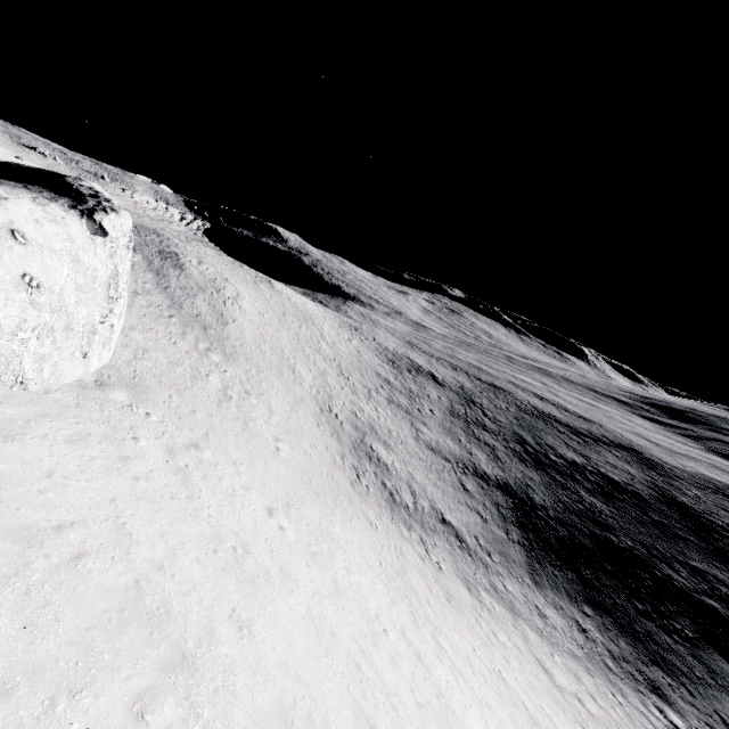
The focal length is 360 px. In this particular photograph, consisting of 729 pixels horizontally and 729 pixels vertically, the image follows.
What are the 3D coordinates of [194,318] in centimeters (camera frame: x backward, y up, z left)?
(-3197, 405, 1494)

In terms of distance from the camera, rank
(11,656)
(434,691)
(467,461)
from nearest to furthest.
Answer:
(11,656) → (434,691) → (467,461)

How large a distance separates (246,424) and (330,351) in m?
28.6

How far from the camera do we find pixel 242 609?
1038cm

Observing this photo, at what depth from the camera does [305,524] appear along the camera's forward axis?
64.4 ft

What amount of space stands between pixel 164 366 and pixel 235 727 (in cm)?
2016

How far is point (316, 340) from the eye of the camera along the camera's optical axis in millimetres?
52156

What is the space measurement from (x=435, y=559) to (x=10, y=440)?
27.0 metres

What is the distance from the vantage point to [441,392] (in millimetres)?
65438

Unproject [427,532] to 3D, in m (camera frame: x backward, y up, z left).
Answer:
(-30.73, -14.17, -5.33)

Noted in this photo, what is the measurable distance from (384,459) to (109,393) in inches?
996

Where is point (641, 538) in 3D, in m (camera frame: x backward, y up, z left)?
(-43.41, -20.69, -33.03)

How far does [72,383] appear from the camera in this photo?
1509 cm

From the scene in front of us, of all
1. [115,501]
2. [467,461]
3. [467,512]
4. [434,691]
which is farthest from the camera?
[467,461]

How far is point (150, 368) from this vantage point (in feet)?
70.7

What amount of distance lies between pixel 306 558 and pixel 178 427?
29.5 feet

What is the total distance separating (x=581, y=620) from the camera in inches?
1185

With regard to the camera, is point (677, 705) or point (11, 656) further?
point (677, 705)

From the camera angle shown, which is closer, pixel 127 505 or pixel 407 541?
pixel 127 505

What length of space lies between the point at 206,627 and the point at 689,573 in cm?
5213

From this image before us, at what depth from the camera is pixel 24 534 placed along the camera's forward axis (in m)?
7.85

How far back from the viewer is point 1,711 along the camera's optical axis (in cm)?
510

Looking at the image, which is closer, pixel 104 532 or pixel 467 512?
pixel 104 532
